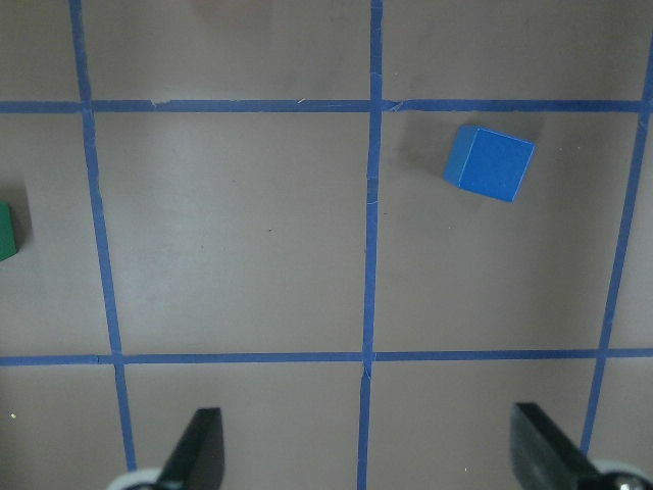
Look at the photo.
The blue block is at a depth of 370 millimetres.
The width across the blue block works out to 64 millimetres.
